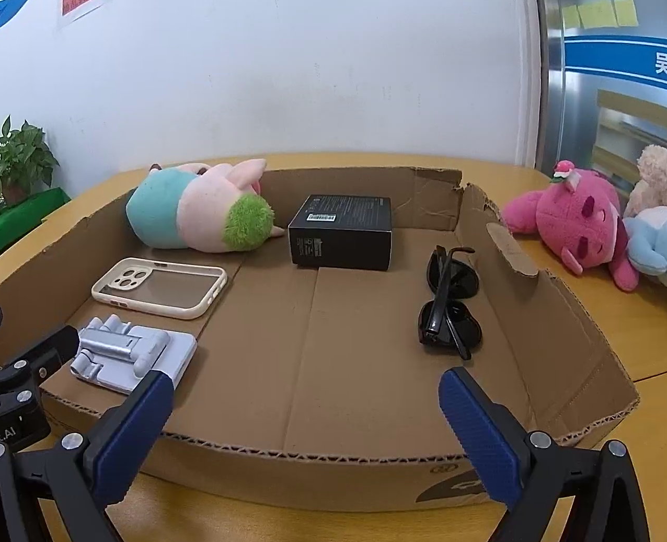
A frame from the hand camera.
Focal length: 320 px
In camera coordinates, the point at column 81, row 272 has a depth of 26.8 cm.
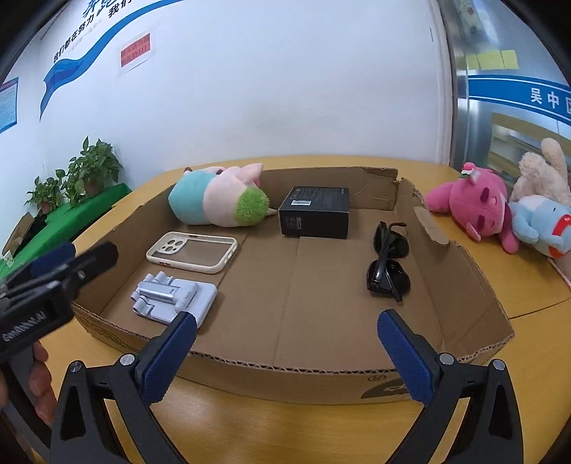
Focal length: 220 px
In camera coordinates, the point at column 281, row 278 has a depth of 25.8 cm.
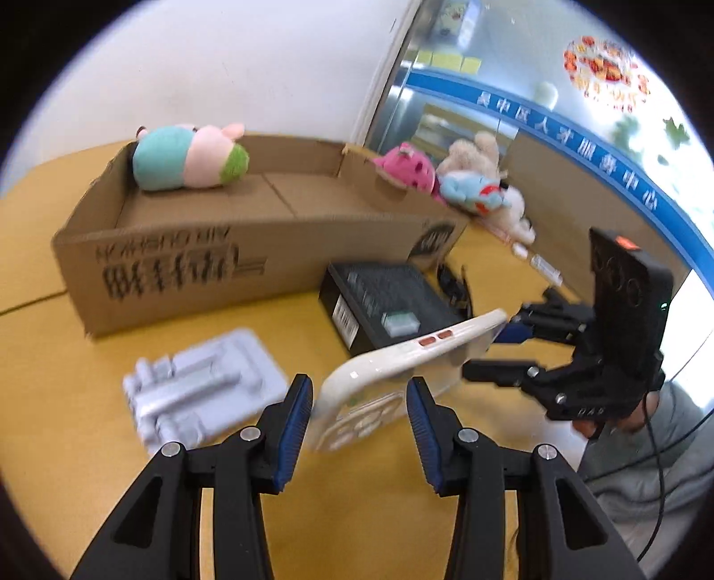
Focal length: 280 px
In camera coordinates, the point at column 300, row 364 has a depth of 19.9 cm.
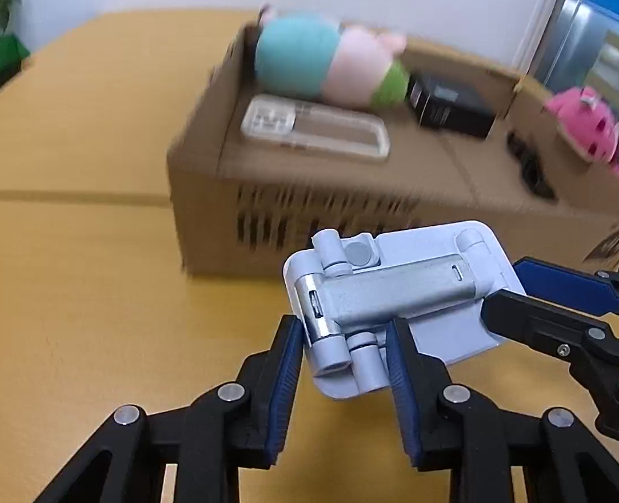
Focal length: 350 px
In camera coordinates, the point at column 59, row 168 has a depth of 27.0 cm.
